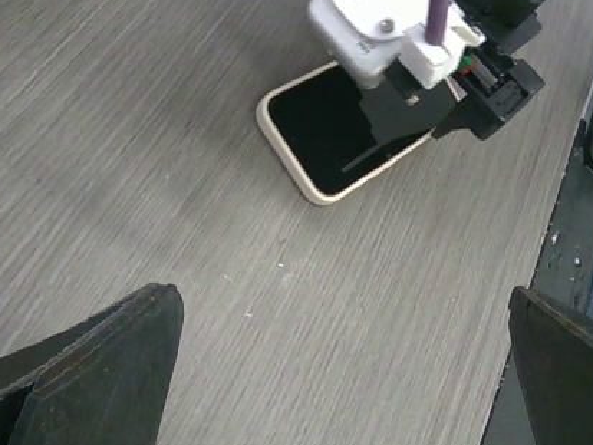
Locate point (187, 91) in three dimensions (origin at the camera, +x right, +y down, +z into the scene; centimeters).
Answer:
(-6.1, -7.4, 32.7)

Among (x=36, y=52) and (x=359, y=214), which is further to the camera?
(x=359, y=214)

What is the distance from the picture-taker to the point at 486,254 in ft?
1.29

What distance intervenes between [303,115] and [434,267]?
0.13 meters

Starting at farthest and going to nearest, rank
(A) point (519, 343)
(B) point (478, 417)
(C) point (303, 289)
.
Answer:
(B) point (478, 417), (C) point (303, 289), (A) point (519, 343)

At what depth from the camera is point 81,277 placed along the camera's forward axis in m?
0.28

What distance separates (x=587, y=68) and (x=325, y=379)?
40.1cm

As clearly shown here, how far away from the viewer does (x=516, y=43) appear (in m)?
0.28

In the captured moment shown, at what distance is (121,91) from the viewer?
311 millimetres

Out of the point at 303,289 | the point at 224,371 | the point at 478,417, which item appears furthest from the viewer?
the point at 478,417

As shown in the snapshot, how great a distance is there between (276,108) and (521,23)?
146mm

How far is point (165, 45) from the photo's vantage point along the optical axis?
0.33 m

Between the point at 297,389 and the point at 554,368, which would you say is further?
the point at 297,389

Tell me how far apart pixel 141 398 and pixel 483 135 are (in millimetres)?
214

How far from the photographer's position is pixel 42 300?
269mm

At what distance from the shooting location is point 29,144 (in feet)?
0.93

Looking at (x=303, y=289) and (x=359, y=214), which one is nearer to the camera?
(x=303, y=289)

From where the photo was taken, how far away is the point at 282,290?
0.32 metres

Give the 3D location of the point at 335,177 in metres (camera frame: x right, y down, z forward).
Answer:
(0.024, -0.027, 0.343)

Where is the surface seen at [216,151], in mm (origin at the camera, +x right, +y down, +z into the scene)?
(-44, -40, 325)

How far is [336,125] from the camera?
0.35 metres

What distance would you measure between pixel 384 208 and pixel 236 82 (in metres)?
0.12
